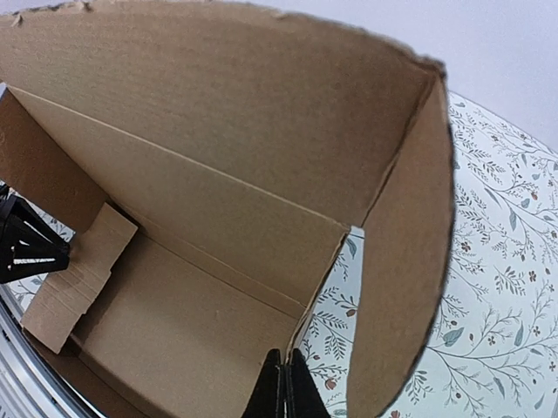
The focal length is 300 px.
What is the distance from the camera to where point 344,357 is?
0.277 meters

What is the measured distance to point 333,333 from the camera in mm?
290

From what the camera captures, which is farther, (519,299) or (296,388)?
(519,299)

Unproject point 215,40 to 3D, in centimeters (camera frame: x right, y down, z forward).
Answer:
(-1.6, -4.2, 6.5)

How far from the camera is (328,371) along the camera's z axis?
0.888 feet

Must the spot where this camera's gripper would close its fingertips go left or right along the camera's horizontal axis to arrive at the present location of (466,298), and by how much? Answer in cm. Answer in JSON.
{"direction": "right", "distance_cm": 22.6}

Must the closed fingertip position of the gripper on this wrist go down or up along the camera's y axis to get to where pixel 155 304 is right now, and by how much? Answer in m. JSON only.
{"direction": "down", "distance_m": 0.056}

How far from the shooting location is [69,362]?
23.3cm

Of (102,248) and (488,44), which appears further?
(488,44)

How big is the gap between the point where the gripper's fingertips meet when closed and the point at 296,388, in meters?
0.024

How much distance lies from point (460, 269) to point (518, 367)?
159 millimetres

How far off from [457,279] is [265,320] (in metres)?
0.236

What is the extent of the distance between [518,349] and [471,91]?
1.502ft

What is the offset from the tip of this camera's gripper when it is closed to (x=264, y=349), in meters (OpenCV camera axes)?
(-0.017, 0.093, 0.187)

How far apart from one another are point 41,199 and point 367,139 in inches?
11.31

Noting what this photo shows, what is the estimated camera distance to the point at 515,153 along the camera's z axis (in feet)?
1.366

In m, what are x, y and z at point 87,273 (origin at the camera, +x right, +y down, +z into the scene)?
(-0.209, 0.071, 0.271)

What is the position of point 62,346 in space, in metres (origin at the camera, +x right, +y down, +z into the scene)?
(-0.234, 0.149, 0.235)

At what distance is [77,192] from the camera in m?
0.253

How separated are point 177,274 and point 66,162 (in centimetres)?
17.1

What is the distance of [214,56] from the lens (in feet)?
0.229

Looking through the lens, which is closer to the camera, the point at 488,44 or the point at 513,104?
the point at 488,44

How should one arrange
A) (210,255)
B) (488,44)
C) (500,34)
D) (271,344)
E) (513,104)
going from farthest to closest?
(513,104), (488,44), (500,34), (271,344), (210,255)

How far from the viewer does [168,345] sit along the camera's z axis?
0.281 metres

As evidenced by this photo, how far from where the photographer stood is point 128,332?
28.4 cm

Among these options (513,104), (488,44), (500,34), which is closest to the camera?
(500,34)

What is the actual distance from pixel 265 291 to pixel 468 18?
0.525 meters
